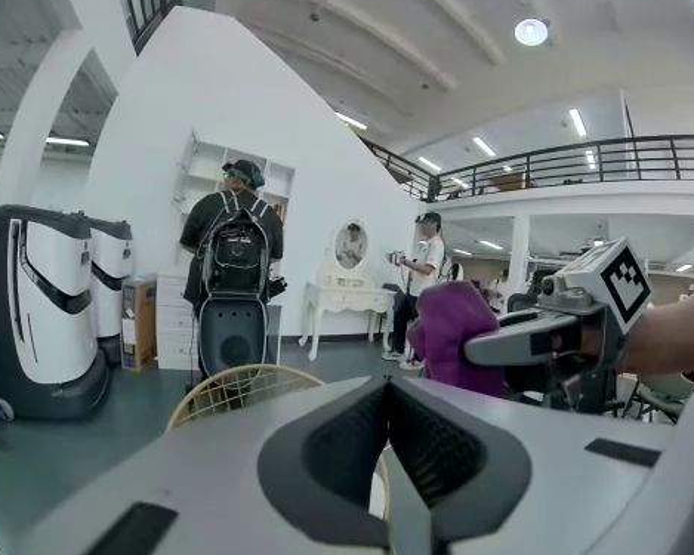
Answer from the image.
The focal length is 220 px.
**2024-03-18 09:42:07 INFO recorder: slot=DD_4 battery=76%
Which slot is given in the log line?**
The slot is DD_4.

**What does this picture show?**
A wide-angle view past dark gripper jaws shows a large white room with people wearing caps, a white dressing table with an oval mirror, tall white-and-black machines and a second gripper holding something purple.

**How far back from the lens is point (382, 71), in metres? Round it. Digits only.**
4.4

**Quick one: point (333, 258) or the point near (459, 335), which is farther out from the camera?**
point (333, 258)

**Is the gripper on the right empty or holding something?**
It is holding a purple object.

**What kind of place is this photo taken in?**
It is a spacious indoor hall with white walls, a dark greenish floor and a railed upper level.

